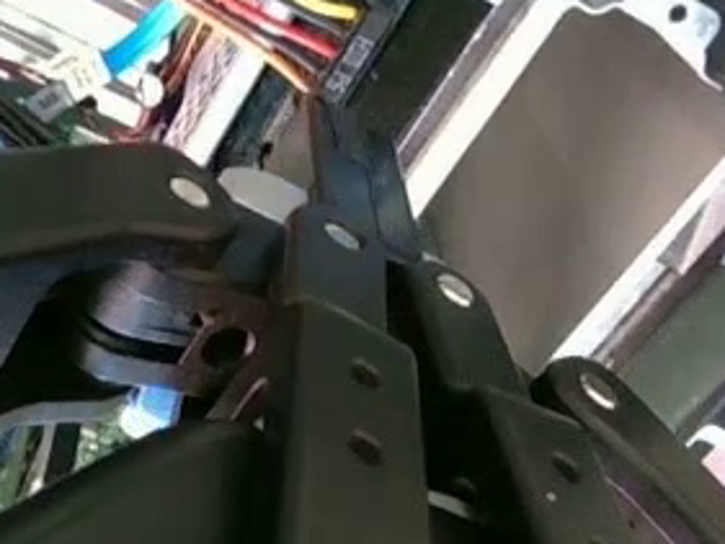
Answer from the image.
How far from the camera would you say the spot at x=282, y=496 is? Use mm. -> 76
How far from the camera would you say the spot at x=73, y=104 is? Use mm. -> 281
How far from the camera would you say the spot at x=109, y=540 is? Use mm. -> 73
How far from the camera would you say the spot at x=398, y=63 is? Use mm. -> 180
